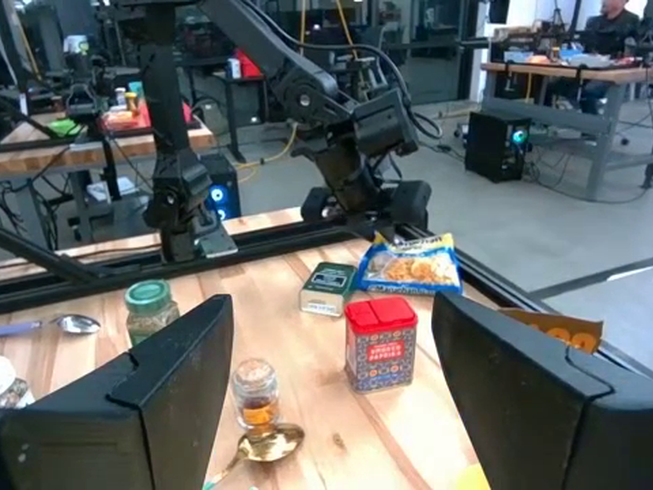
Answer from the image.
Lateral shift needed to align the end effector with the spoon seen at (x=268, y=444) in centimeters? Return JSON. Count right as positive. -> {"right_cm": -3.9}
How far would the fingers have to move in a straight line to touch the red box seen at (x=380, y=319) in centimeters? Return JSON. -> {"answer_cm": 32.3}
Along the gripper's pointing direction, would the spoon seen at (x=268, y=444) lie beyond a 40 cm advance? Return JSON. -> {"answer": false}
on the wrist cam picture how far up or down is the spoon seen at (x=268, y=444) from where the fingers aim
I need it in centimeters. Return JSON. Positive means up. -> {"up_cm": -24.0}
